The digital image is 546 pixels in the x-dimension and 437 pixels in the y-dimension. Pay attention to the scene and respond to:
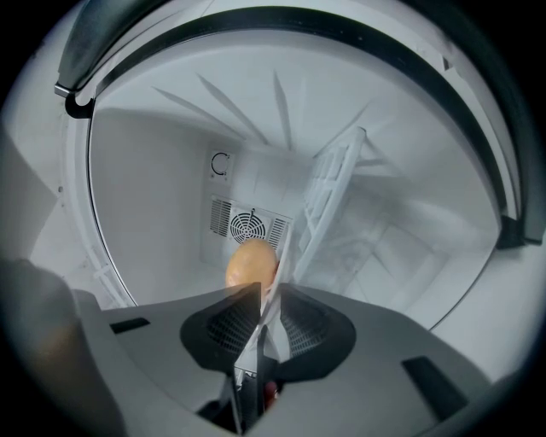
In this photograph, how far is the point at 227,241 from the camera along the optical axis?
0.30 m

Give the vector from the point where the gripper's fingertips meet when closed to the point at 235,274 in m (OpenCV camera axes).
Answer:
(-0.032, 0.009, 0.030)

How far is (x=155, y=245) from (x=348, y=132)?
301 millimetres

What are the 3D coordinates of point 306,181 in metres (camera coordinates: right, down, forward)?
(0.065, -0.068, 0.223)

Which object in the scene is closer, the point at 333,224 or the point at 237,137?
the point at 237,137

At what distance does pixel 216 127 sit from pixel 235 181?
0.382ft

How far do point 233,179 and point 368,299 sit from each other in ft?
1.10

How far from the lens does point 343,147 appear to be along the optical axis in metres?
0.07

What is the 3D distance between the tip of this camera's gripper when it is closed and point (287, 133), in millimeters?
138

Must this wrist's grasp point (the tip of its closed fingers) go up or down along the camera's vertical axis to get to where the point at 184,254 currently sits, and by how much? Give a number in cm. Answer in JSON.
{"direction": "down", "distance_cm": 3.4}

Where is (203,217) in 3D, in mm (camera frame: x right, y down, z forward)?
(-161, -5, 290)

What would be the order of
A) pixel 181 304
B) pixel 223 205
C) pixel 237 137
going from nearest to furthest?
pixel 181 304 → pixel 237 137 → pixel 223 205

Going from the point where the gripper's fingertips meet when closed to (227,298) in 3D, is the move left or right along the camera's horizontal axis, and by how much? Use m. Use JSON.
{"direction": "left", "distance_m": 0.022}

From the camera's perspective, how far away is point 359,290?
20.2 cm

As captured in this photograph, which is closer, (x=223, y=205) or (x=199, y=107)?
(x=199, y=107)

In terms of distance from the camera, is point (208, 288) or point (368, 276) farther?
point (208, 288)

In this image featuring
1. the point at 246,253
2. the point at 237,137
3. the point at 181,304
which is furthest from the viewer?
the point at 237,137

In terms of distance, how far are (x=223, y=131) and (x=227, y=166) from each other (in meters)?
0.09

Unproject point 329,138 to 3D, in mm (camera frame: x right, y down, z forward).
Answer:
(47, -64, 87)

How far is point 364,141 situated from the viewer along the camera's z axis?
0.07m

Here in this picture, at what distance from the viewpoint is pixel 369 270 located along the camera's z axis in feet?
0.65

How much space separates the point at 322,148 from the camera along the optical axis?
12.1 cm

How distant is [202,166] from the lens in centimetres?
23.7

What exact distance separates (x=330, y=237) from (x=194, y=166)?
1.011 feet

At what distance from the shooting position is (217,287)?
0.30m

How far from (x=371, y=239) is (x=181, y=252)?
41.5 centimetres

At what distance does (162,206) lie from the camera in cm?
18.0
